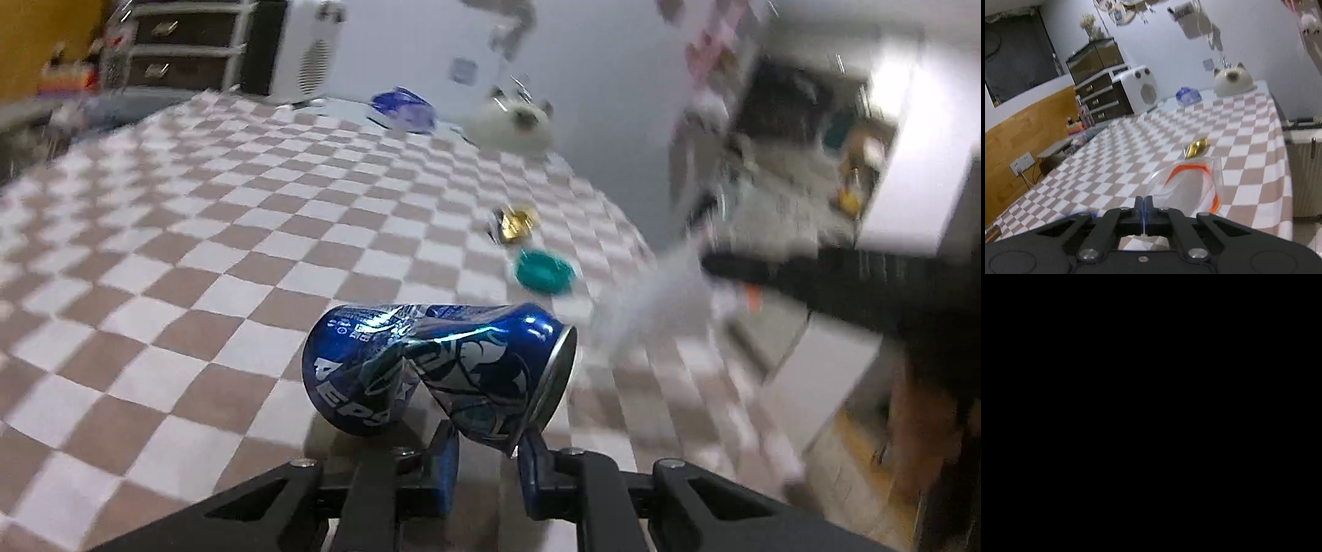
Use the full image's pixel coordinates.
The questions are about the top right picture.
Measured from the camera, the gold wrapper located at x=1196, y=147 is 37.0 centimeters away.
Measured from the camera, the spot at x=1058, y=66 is 134.1 centimeters away.
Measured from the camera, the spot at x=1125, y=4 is 87.5 centimeters away.
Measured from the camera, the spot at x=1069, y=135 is 128.7 centimeters away.
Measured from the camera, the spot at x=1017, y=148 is 96.1 centimeters away.
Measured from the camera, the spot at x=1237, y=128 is 41.7 centimeters away.
